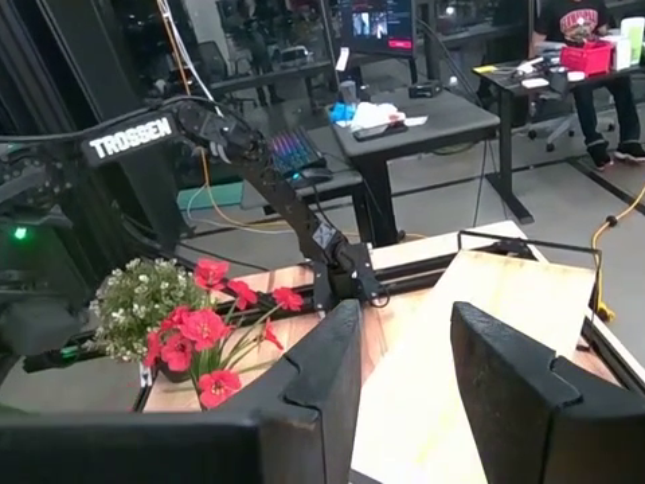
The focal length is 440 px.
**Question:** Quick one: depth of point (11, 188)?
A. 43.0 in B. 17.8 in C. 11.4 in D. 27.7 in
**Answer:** B

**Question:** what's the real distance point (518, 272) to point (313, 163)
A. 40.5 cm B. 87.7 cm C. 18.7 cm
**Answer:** B

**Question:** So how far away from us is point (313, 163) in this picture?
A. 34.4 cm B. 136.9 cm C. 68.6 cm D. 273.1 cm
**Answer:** B

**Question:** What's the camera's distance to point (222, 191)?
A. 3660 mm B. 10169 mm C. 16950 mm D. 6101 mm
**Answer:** A

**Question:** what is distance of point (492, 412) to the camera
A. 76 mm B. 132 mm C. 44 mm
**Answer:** A

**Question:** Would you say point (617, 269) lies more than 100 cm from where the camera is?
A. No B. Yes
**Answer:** B

